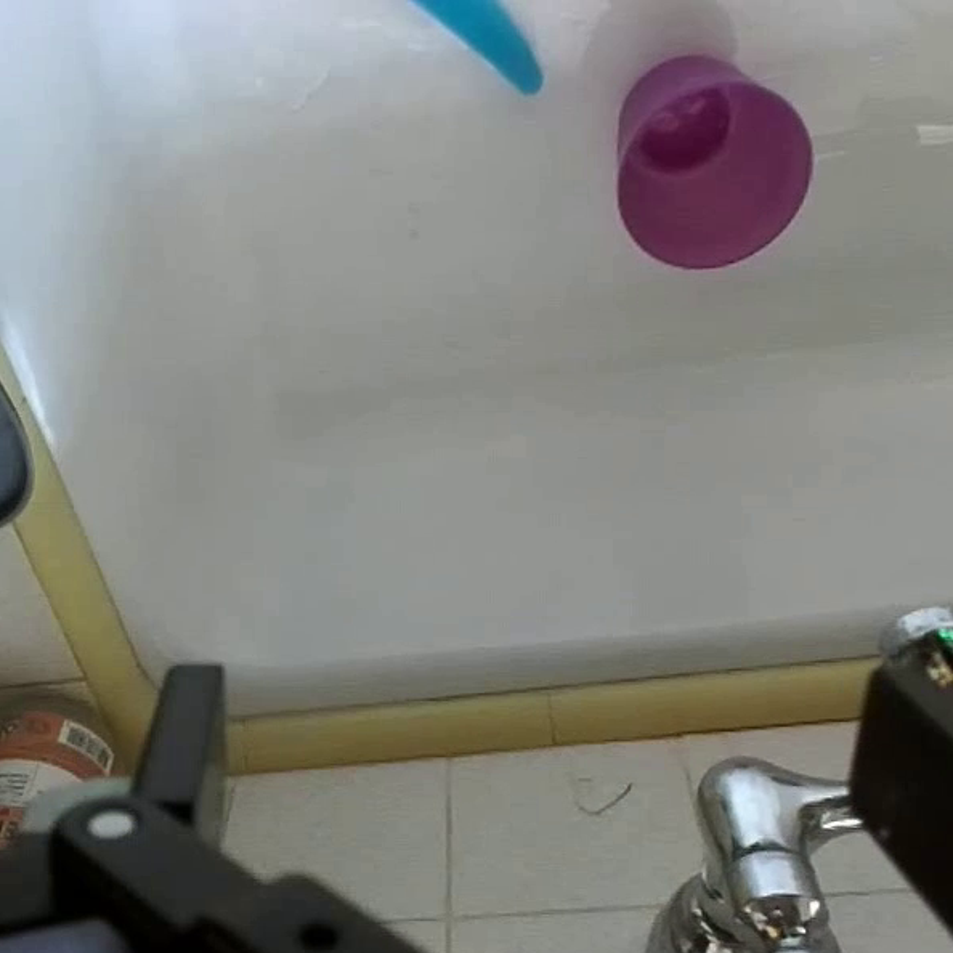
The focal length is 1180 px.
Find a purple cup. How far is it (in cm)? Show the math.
Position in the image: (714, 138)
Opposite edges: (619, 160), (813, 166)
Apparent size = sqrt((813 - 619)^2 + (166 - 160)^2) = 194 px
True size: about 7.7 cm
Distance from the camera = focal length * true size / apparent size = 1180 * 7.7 / 194 = 46.8 cm
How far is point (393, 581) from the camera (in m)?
0.574
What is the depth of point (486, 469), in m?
0.615
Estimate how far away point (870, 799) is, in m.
0.158
